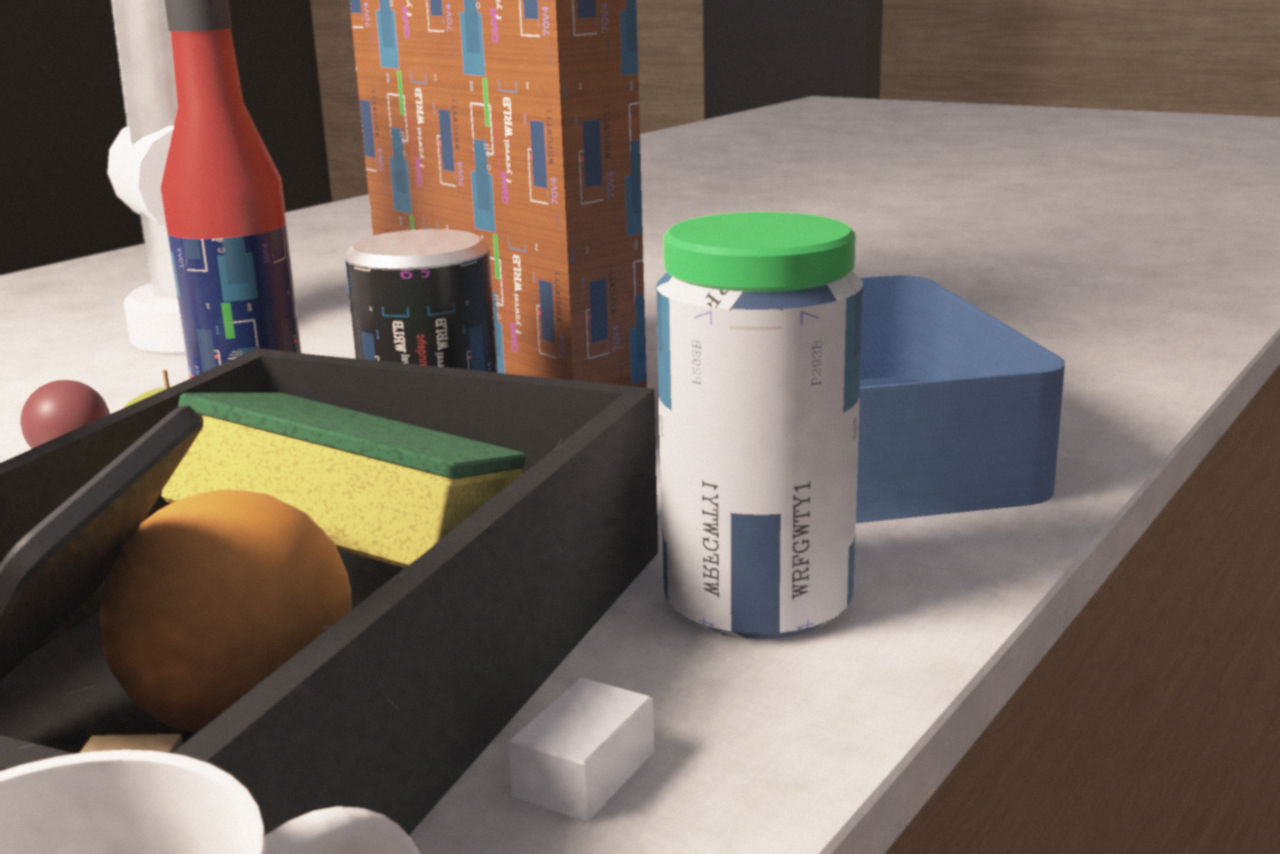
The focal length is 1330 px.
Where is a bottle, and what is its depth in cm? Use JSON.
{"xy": [222, 203], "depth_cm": 66.0}
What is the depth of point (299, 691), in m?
0.336
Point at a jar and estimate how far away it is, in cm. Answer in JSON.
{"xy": [759, 420], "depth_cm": 46.7}
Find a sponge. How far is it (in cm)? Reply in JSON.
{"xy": [343, 469], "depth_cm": 46.5}
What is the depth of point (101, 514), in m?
0.340
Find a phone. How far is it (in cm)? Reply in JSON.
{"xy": [85, 537], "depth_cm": 34.8}
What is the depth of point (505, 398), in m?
0.567
